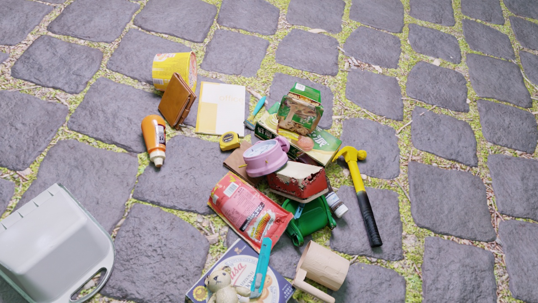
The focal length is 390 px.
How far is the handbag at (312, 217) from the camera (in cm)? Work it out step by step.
Edges: (285, 230), (331, 211)
Actual size parallel to the image plane: about 12.8 cm
Size in the image = sqrt((331 - 285)^2 + (230 - 211)^2) = 50 px
Distance = focal length * actual size / size in the image = 390 * 12.8 / 50 = 99.8 cm
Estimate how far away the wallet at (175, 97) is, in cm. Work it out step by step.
Edges: (174, 72), (177, 129)
Actual size parallel to the image plane: about 16.2 cm
Size in the image = sqrt((177 - 174)^2 + (129 - 72)^2) = 57 px
Distance = focal length * actual size / size in the image = 390 * 16.2 / 57 = 110.8 cm
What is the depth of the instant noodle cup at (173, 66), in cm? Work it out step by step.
Edges: (151, 71), (197, 71)
Actual size parallel to the image plane: about 13.7 cm
Size in the image = 197 - 151 = 46 px
Distance = focal length * actual size / size in the image = 390 * 13.7 / 46 = 116.2 cm
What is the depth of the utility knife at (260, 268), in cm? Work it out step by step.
Edges: (267, 237), (254, 299)
Actual size parallel to the image plane: about 14.5 cm
Size in the image = sqrt((267 - 254)^2 + (299 - 237)^2) = 63 px
Distance = focal length * actual size / size in the image = 390 * 14.5 / 63 = 89.8 cm
